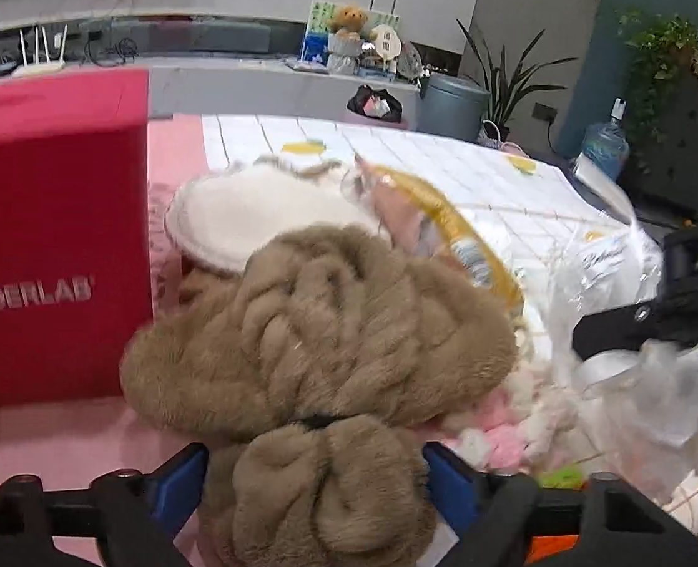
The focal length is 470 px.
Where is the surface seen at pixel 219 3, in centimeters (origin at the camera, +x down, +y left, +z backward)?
(-111.2, 47.3, -153.3)

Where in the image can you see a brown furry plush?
[313,335]

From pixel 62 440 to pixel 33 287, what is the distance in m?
0.067

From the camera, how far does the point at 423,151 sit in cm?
59.0

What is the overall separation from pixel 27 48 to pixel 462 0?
5.972ft

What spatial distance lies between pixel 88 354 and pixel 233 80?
5.150ft

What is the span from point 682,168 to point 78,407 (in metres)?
3.306

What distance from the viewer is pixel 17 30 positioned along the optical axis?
126.2 cm

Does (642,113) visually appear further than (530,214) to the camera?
Yes

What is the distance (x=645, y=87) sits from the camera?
2113 millimetres

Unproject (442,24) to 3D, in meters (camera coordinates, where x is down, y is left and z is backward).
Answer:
(-1.184, -0.438, -1.855)

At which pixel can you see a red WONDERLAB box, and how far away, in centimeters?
[1,235], 12.2 centimeters

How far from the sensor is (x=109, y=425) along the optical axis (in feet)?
0.559

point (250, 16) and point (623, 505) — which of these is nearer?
point (623, 505)

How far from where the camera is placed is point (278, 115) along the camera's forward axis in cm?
163.3

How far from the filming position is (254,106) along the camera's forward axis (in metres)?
1.589

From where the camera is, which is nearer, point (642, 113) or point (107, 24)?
point (107, 24)

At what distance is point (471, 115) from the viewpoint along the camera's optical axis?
162.1cm

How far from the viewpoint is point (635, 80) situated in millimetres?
2155
